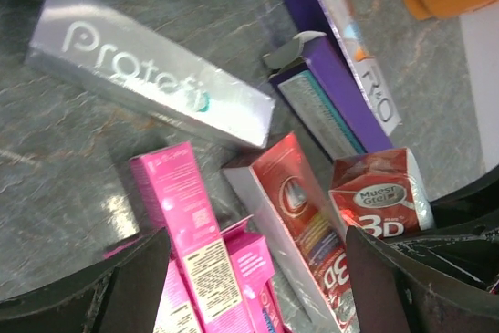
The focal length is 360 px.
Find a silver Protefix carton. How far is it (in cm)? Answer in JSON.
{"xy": [84, 43], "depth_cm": 20.6}
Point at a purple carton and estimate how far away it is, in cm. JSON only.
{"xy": [313, 79], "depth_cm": 31.9}
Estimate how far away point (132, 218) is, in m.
0.259
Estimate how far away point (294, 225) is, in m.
0.306
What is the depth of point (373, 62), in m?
0.383
